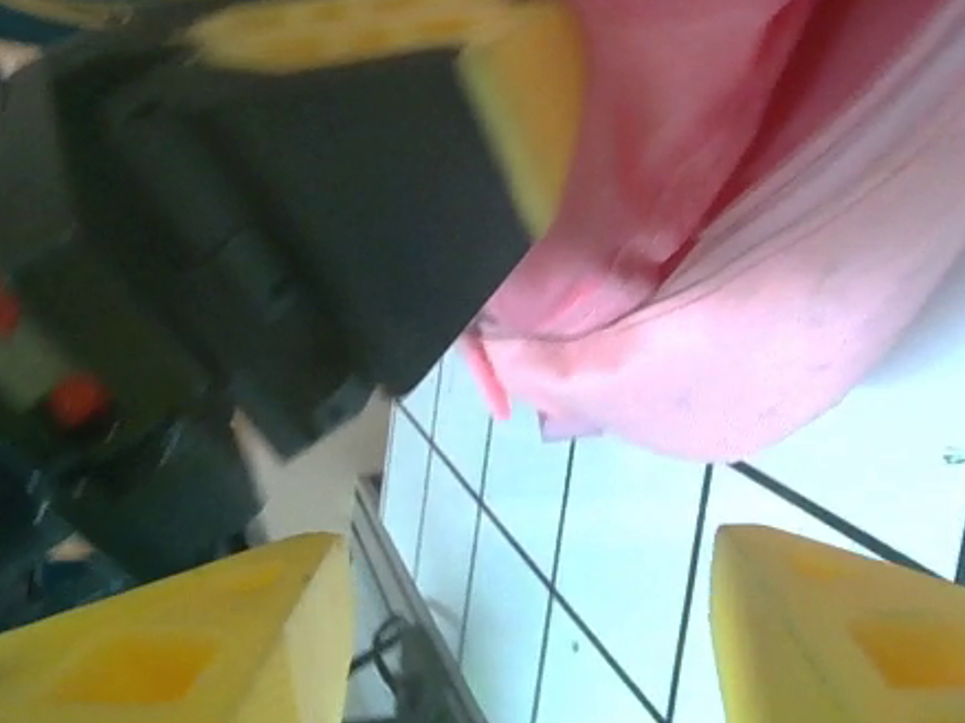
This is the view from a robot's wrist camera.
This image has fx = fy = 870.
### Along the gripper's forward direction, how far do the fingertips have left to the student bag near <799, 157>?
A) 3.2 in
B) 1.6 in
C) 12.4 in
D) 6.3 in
A

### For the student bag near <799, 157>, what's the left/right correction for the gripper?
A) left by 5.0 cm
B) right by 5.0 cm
B

